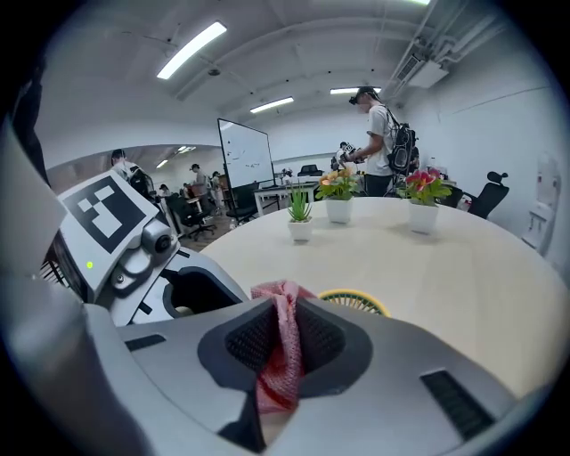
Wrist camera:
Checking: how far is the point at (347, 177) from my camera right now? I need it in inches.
13.1
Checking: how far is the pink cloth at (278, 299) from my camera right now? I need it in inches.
4.0
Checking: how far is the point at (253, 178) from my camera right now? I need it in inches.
83.9
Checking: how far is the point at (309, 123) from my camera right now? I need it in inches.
153.7
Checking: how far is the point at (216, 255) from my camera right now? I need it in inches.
12.2
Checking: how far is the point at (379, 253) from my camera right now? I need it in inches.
8.7
